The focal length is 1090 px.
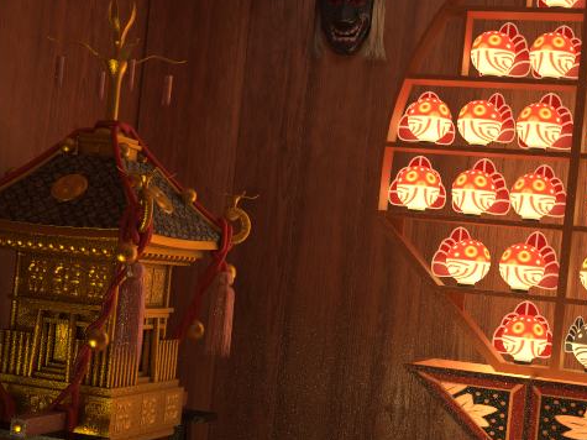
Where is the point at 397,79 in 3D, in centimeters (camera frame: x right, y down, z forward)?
(39, -53, 415)

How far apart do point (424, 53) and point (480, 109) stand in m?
0.29

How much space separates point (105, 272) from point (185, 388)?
1.52m

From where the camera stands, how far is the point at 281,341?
424 cm

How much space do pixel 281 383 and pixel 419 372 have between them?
1.06 m

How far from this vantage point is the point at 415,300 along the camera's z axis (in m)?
4.06

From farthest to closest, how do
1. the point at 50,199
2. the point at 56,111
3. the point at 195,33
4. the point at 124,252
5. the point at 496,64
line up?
the point at 195,33, the point at 496,64, the point at 56,111, the point at 50,199, the point at 124,252

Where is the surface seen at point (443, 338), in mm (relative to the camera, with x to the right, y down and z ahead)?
(555, 438, 4016)

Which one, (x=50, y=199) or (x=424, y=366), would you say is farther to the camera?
(x=424, y=366)

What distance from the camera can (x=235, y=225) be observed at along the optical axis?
434 centimetres

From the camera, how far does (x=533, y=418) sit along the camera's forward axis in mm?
3144

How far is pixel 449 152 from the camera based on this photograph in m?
3.47

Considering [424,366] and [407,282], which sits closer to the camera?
[424,366]

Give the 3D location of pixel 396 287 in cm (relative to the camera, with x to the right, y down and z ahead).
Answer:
(39, 25, 409)

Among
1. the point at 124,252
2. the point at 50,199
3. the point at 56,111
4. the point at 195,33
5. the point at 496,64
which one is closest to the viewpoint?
the point at 124,252

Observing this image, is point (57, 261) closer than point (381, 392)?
Yes

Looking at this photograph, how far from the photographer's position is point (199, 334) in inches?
117

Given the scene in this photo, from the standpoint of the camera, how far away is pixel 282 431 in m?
4.21

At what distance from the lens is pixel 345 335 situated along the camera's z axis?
4148 millimetres

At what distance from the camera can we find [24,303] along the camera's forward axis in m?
2.69

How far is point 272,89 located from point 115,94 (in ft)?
5.09

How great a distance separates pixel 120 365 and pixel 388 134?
1384 millimetres

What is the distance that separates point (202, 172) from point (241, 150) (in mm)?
320
